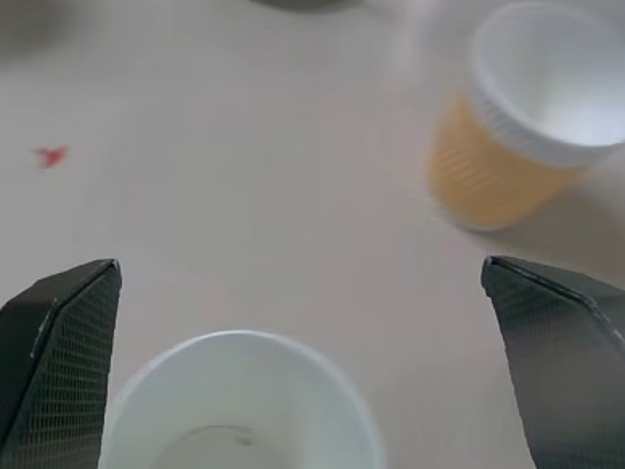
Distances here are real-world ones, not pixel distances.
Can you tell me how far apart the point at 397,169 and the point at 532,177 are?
6.7 cm

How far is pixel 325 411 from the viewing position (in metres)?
0.198

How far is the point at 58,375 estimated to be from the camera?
71 millimetres

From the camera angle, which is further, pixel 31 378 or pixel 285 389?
pixel 285 389

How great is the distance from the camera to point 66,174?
0.272 metres

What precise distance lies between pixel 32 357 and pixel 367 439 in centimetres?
13.3

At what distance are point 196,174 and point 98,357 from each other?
0.206 metres

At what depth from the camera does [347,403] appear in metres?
0.185

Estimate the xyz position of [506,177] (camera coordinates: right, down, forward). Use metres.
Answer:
(0.080, -0.024, 0.273)

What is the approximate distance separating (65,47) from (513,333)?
27.9 centimetres

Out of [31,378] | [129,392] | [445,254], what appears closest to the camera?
[31,378]

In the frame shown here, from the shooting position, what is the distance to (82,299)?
0.081 meters

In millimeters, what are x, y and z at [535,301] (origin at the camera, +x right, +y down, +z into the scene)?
(31, 9, 91)

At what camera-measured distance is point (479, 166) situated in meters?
0.278

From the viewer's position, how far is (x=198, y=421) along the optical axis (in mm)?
231

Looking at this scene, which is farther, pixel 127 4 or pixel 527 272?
pixel 127 4

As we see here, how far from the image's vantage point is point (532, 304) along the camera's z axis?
92mm

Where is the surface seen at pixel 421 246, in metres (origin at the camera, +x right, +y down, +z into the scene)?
(0.049, 0.005, 0.299)

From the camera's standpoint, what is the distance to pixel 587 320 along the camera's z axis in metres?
0.079

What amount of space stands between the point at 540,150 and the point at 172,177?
0.505ft

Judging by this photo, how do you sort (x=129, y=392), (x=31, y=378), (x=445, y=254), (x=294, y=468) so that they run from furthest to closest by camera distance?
(x=445, y=254), (x=294, y=468), (x=129, y=392), (x=31, y=378)

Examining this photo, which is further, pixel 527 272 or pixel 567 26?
pixel 567 26
